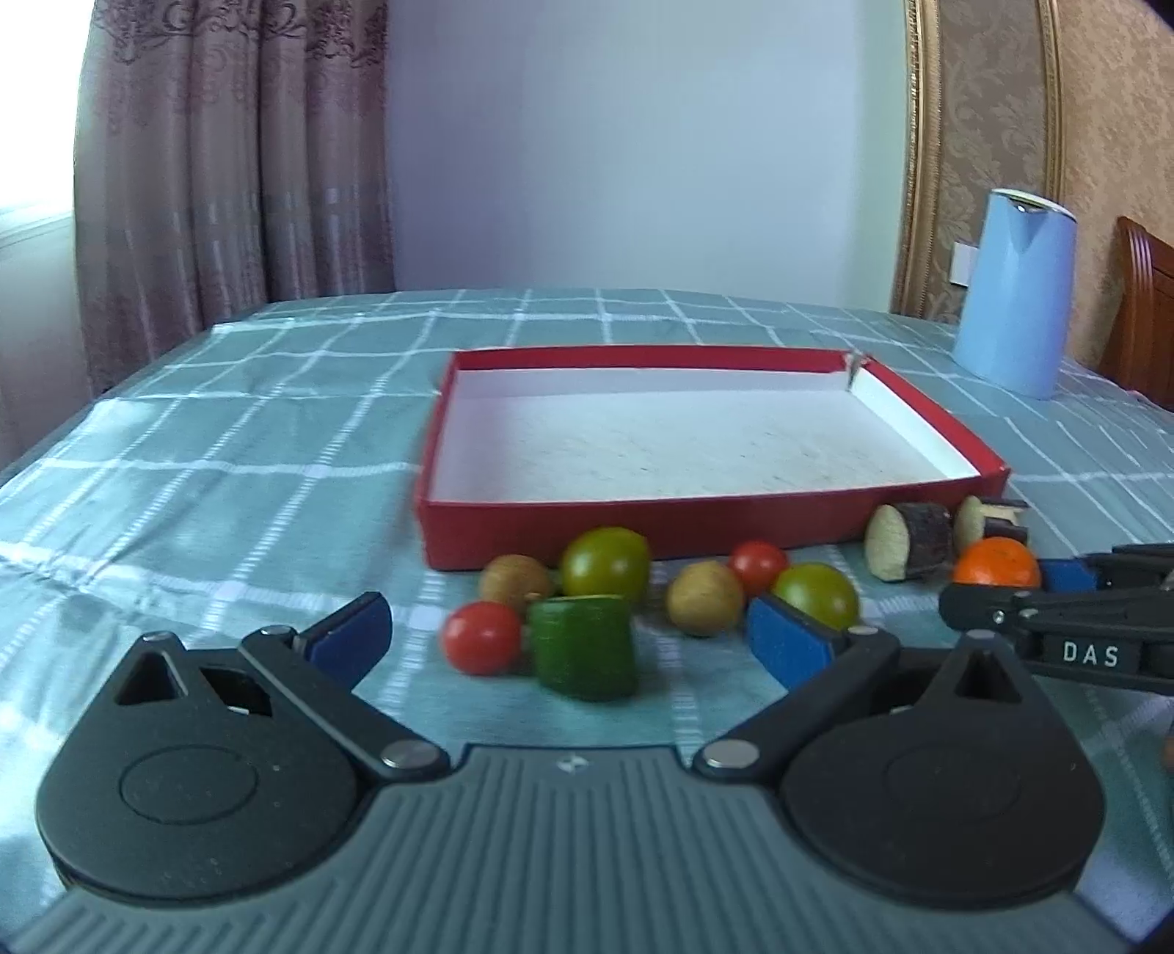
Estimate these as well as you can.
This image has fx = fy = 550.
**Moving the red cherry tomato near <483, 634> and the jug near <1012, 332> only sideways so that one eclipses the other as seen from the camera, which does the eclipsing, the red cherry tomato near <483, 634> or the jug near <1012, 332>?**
the red cherry tomato

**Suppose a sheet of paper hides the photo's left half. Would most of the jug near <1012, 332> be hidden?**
no

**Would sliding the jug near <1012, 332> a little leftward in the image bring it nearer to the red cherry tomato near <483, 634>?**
yes

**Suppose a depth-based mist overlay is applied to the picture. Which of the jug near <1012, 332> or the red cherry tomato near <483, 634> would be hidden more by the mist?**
the jug

